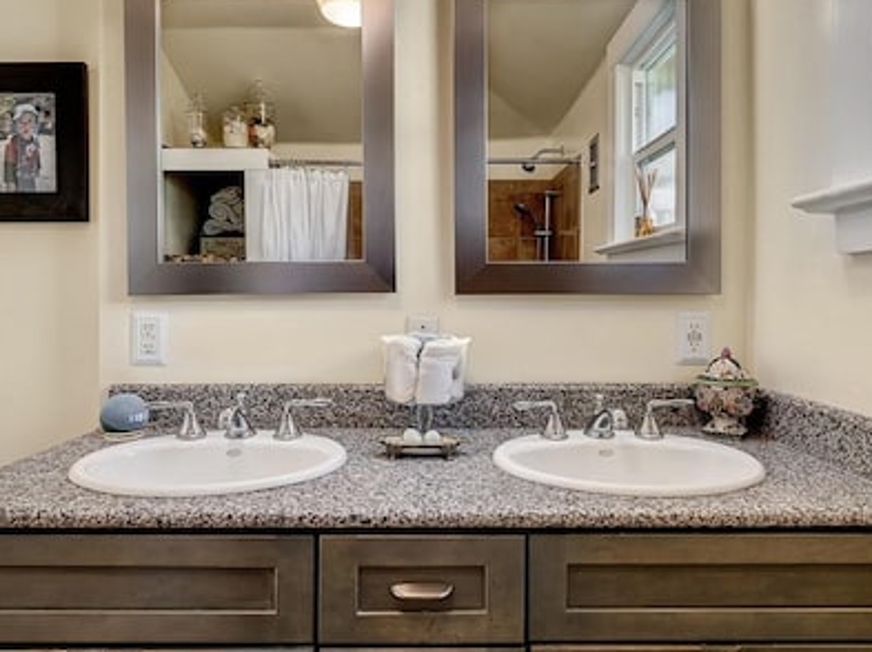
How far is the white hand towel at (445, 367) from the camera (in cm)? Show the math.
Edge pixels: (441, 337), (441, 405)
Physical size: about 14.3 cm
Size in pixels = 405 - 337 = 68 px
Focal length: about 620 px
Depth = focal length * physical size / size in pixels = 620 * 14.3 / 68 = 130.4 cm
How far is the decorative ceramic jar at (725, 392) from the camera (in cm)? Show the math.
Edge pixels: (724, 347), (724, 437)
Physical size: about 19.5 cm
Size in pixels = 437 - 347 = 90 px
Depth = focal length * physical size / size in pixels = 620 * 19.5 / 90 = 134.3 cm
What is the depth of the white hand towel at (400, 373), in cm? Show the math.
Edge pixels: (403, 333), (403, 404)
Physical size: about 15.0 cm
Size in pixels = 404 - 333 = 71 px
Depth = focal length * physical size / size in pixels = 620 * 15.0 / 71 = 131.0 cm
